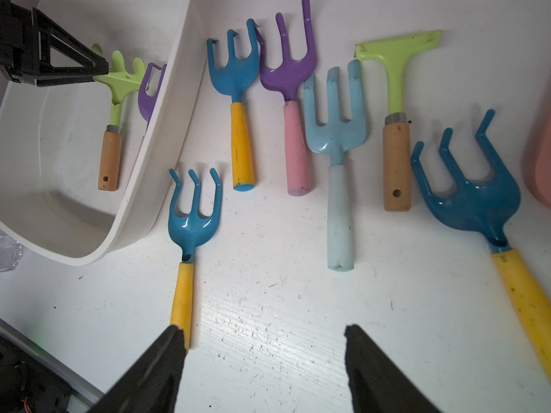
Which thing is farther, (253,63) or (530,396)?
(253,63)

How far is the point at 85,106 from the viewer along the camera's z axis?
0.361 m

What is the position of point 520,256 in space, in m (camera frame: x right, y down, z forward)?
(0.206, 0.040, 0.212)

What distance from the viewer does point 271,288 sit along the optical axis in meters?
0.266

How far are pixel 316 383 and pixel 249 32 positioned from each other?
38.8 cm

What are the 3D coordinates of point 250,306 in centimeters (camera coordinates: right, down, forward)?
(-3.0, 10.9, 26.9)

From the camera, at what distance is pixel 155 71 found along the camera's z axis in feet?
1.102

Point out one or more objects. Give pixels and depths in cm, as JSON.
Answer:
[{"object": "pale blue rake", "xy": [337, 143], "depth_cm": 25.5}, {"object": "green hoe", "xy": [397, 71], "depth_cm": 23.6}]

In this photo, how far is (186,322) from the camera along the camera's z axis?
269 millimetres

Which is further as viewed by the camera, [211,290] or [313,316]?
[211,290]

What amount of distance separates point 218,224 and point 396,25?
11.62 inches

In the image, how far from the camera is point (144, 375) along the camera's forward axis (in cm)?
6.5

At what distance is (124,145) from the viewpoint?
0.334 metres

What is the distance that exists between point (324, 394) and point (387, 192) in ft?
0.663

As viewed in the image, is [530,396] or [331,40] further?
[331,40]

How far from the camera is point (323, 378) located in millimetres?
245

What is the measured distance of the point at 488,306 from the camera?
223 mm

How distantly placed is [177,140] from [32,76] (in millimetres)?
155
